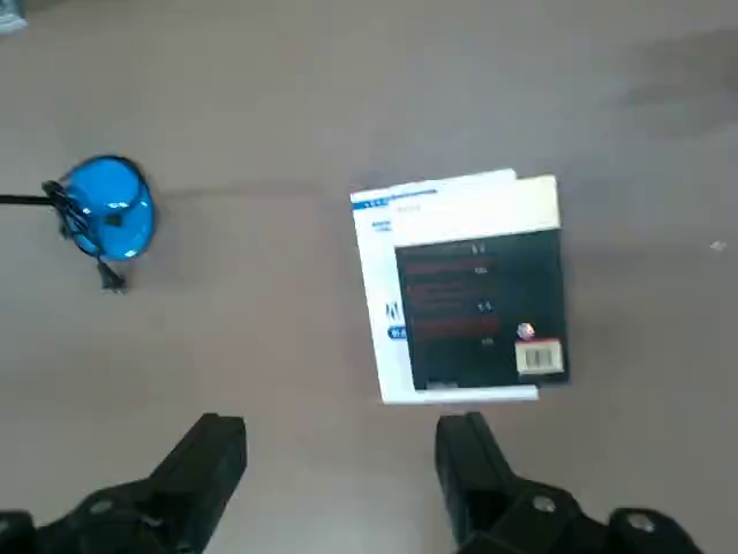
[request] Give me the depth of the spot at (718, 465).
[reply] 48 centimeters.
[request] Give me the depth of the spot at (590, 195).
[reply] 46 centimeters.
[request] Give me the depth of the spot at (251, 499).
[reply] 64 centimeters.
